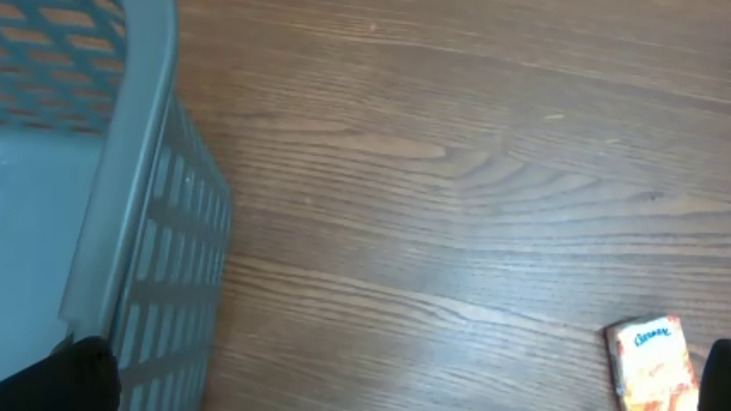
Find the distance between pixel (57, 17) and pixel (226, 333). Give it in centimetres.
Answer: 25.8 centimetres
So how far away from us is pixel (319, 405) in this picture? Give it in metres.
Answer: Depth: 0.438 metres.
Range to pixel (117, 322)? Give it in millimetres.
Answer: 176 millimetres.
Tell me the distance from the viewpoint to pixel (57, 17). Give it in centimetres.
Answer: About 29.3 centimetres.
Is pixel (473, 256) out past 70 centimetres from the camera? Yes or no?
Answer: No
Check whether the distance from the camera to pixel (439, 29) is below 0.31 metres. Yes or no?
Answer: No
